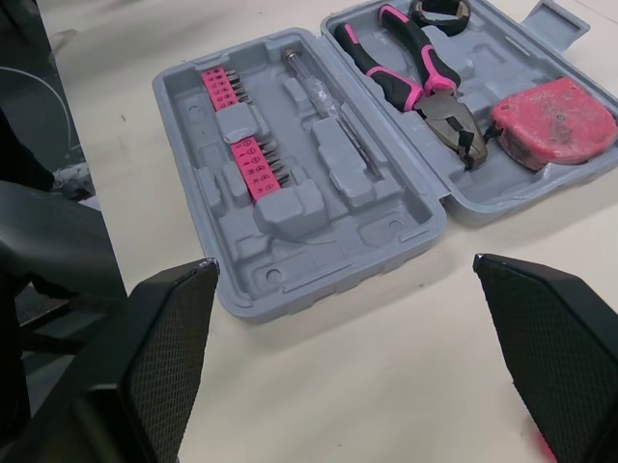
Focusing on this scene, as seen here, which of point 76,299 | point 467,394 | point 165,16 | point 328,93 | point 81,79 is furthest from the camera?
point 76,299

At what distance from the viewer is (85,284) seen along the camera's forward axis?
14.70 inches

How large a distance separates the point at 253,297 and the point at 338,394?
2.34 inches

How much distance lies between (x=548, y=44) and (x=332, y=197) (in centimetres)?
17.8

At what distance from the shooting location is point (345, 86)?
241mm

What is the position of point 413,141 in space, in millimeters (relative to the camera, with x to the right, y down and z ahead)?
(59, -53, 214)

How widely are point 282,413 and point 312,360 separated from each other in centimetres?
2.6

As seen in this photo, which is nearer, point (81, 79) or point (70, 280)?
point (81, 79)

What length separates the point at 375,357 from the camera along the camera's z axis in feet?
0.56

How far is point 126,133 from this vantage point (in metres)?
0.27

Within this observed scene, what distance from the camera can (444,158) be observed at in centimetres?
20.8

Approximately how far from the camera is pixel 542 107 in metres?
0.21

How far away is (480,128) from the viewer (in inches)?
8.79

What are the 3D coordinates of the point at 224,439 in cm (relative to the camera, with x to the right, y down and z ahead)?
(-3.7, 8.8, 16.2)

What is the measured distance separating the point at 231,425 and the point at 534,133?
212 mm

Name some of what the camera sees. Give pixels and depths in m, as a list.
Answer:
- pink tape measure (555, 120): 0.207 m
- slim grey driver (319, 92): 0.246 m
- small black tape roll (444, 26): 0.272 m

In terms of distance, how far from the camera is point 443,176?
0.656ft

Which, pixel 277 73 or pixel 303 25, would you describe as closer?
pixel 277 73
